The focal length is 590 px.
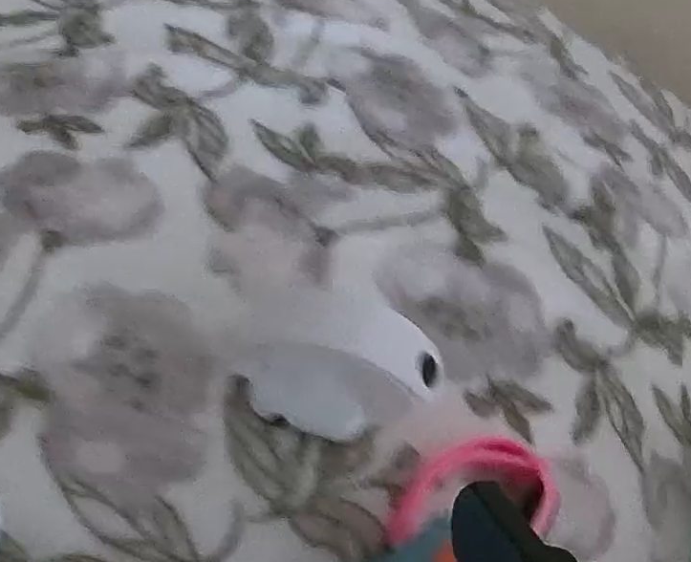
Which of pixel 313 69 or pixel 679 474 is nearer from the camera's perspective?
pixel 679 474

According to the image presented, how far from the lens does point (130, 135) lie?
23.3cm

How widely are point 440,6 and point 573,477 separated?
29.2 centimetres

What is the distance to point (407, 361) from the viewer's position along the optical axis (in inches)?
6.59

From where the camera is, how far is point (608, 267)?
27.3cm

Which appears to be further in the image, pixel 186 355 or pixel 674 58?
pixel 674 58

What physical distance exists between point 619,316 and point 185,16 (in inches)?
10.43

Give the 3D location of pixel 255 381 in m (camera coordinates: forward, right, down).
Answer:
(0.184, -0.028, 0.032)

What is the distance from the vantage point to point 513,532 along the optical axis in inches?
3.62

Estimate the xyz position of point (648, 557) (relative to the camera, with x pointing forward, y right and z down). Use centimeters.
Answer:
(20.4, 13.4, 11.0)

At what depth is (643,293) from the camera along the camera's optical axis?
0.27m

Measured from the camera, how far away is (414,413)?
0.676ft

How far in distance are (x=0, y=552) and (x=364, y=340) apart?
128mm

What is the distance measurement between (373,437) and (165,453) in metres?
0.07

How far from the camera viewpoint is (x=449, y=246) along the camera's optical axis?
248mm

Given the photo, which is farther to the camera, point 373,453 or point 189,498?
point 373,453

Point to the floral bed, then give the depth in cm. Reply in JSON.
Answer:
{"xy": [53, 126], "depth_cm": 22.5}

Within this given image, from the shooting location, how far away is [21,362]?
6.81 inches
